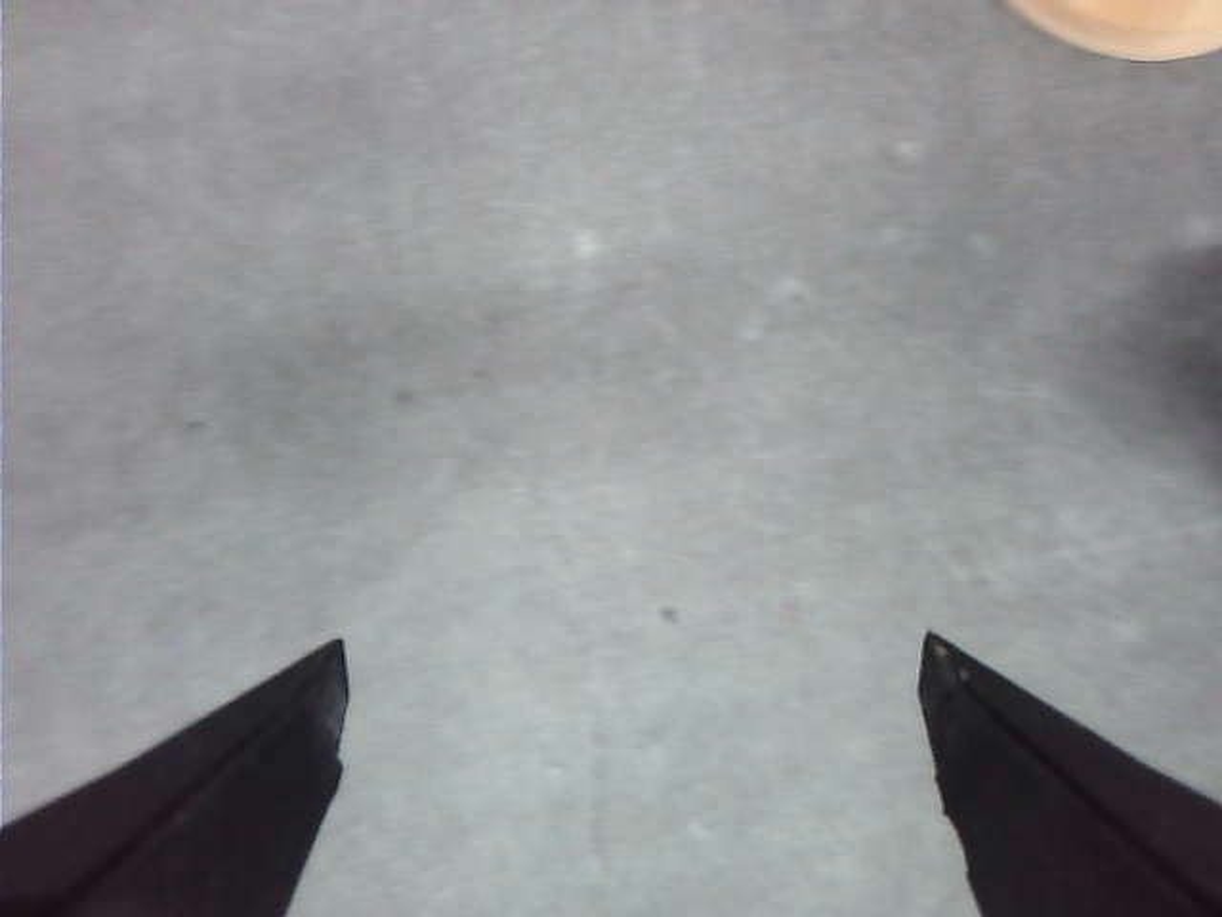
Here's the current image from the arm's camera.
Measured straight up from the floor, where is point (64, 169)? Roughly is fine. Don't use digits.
Zero centimetres

